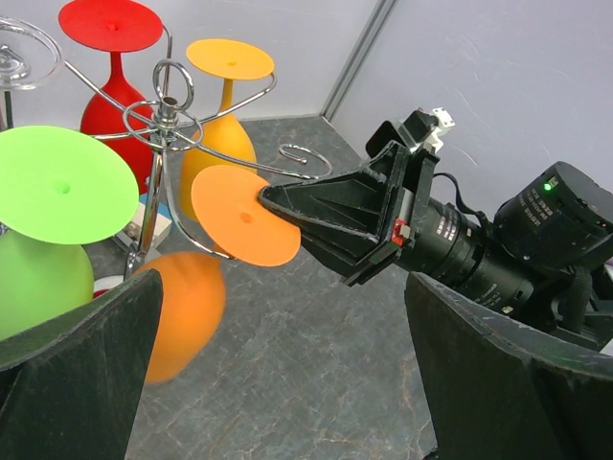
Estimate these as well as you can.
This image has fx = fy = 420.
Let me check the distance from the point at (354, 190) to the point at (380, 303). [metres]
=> About 0.461 metres, straight-line.
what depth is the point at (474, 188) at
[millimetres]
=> Close to 859 millimetres.
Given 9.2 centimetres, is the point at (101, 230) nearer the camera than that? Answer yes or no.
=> no
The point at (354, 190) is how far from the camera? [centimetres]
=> Around 29.4 centimetres.
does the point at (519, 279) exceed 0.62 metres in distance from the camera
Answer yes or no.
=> no
